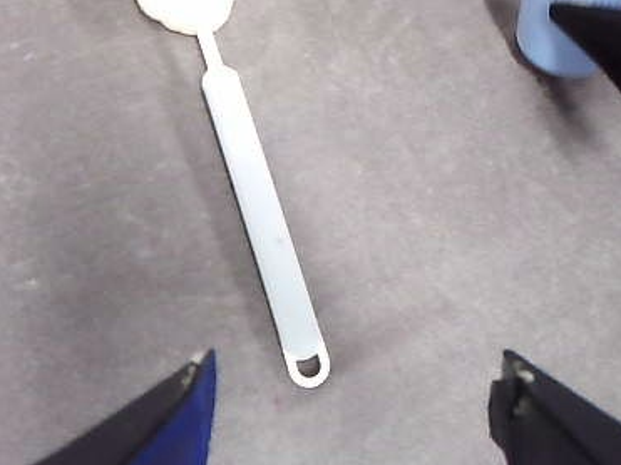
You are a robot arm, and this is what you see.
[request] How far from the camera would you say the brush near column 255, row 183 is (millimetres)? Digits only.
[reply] 370
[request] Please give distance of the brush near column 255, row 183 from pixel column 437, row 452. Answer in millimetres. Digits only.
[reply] 153
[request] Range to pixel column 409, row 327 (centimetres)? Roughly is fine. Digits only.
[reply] 37
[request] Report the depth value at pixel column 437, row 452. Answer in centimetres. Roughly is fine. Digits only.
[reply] 34
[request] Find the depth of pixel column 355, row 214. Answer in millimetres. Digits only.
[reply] 391
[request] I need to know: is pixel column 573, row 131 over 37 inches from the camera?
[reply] nope
